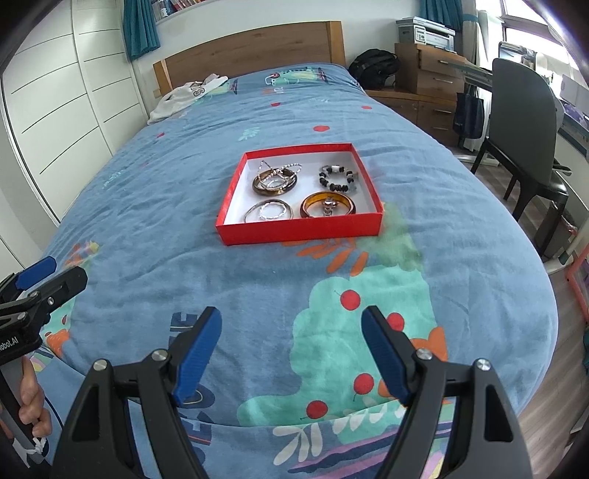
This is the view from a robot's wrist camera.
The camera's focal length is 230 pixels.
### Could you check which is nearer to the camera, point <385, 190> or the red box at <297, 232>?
the red box at <297, 232>

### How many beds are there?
There is one bed.

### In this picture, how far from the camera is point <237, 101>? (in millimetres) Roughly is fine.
941 mm

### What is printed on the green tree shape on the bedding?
It has red round fruits printed on it.

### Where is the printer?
The printer is on top of the wooden cabinet.

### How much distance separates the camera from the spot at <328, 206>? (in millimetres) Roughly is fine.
309 mm

